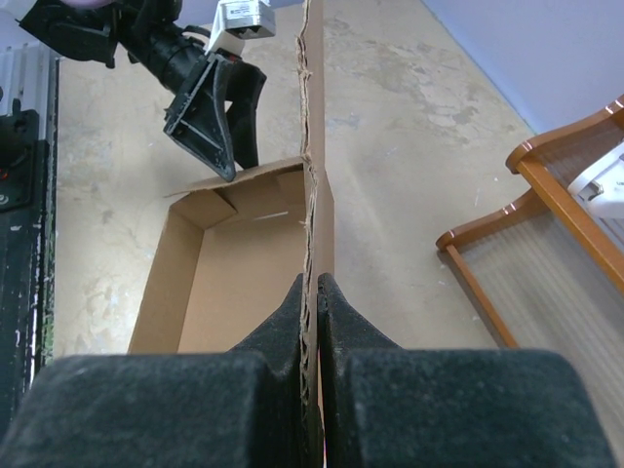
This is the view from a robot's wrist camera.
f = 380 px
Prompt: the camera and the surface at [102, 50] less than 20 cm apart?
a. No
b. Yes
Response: a

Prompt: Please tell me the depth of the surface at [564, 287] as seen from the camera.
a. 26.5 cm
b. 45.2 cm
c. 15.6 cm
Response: b

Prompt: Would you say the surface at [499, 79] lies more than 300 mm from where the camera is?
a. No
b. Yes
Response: b

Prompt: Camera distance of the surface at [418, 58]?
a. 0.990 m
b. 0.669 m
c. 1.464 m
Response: b

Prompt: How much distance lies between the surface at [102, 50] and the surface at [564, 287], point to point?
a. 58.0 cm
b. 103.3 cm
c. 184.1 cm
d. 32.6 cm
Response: a

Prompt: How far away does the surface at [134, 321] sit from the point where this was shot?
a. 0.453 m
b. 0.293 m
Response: a

